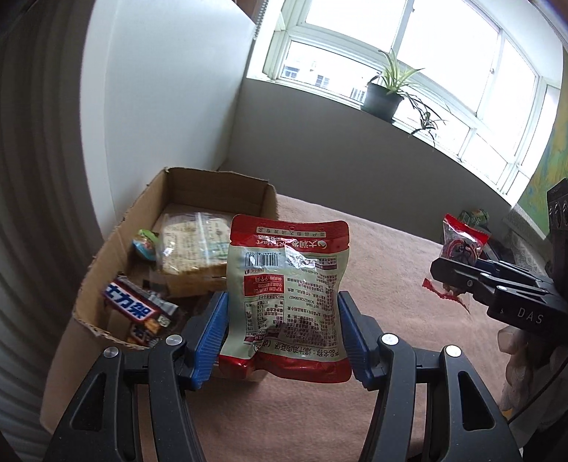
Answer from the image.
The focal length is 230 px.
The range offset of the potted plant at column 384, row 96 beyond the open cardboard box at column 146, row 220 is 14.5 inches.
The range offset of the green carton at column 474, row 216 beyond the spot at pixel column 284, row 301 is 24.9 inches.
The range offset of the spot at pixel column 451, row 90 beyond the spot at pixel column 241, row 240 is 36.6 inches.
The distance between the lens and the spot at pixel column 311, row 269 is 4.7 inches.
Of the spot at pixel column 260, row 348 and the spot at pixel column 147, row 365, the one farther from the camera is the spot at pixel column 260, row 348.
As the crow flies, the green carton at column 474, row 216 to the spot at pixel column 147, row 365 is 44.5 inches.
